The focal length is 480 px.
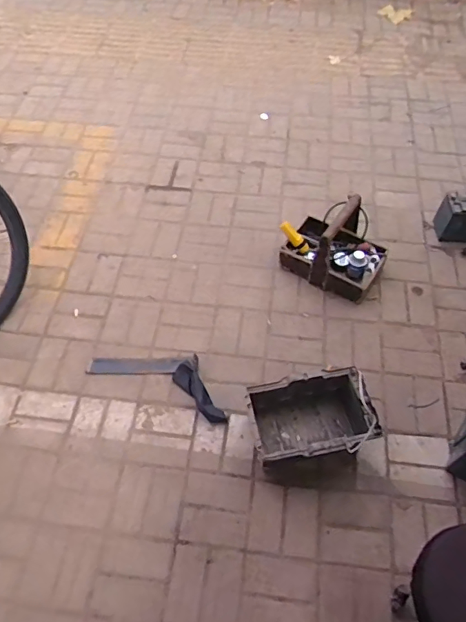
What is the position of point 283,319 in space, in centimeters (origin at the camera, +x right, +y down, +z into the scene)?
(17.9, 3.0, 170.4)

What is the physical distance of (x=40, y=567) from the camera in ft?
4.246

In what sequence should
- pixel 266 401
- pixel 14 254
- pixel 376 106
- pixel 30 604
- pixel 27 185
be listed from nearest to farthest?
pixel 30 604 < pixel 266 401 < pixel 14 254 < pixel 27 185 < pixel 376 106

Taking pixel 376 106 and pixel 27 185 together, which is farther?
pixel 376 106

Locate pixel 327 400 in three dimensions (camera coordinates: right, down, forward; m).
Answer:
(0.288, 0.271, 1.467)

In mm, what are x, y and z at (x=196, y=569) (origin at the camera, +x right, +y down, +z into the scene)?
(-98, 684, 1279)

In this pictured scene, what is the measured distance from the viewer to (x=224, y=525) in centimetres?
134.4

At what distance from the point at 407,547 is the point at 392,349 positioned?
0.610 metres

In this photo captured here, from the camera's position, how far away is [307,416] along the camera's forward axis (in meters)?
1.497

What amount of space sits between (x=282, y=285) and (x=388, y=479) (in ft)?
2.405

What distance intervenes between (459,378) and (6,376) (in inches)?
58.03

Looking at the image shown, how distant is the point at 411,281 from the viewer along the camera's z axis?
69.49 inches

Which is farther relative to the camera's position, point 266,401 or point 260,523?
point 266,401

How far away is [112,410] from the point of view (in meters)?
1.522

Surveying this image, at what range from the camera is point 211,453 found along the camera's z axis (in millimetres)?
1453

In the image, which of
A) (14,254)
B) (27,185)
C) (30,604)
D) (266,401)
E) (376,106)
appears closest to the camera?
(30,604)

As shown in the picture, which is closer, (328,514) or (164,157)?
(328,514)

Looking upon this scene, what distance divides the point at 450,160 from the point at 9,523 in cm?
209.8

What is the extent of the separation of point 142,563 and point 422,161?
5.987 feet

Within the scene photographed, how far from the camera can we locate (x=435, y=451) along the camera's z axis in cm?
145.4

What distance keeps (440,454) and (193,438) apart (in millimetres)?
746

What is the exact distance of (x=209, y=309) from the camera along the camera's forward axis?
1.724 m

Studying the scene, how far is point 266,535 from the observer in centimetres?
133.5
